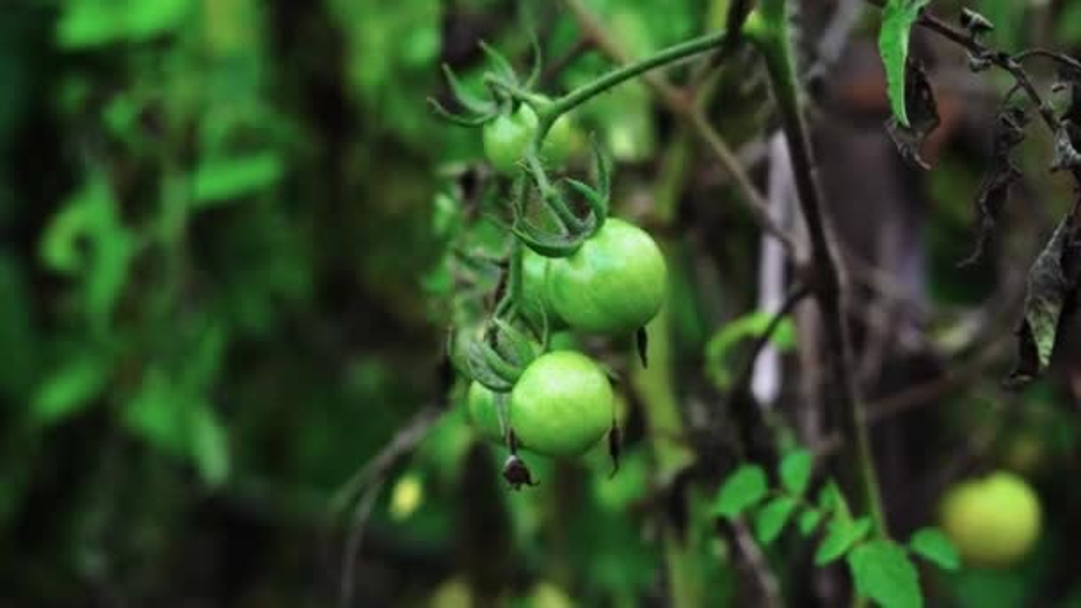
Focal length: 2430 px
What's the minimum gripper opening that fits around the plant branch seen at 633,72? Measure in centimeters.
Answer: Around 0.3 centimeters
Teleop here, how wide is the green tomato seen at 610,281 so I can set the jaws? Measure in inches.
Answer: Around 1.2 inches
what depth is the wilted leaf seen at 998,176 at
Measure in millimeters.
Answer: Around 608 millimeters
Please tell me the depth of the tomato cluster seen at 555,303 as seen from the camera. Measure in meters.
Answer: Around 0.618 meters
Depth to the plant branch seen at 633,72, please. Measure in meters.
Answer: Around 0.616 meters
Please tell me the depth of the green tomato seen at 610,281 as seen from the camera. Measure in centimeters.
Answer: Around 60.0 centimeters
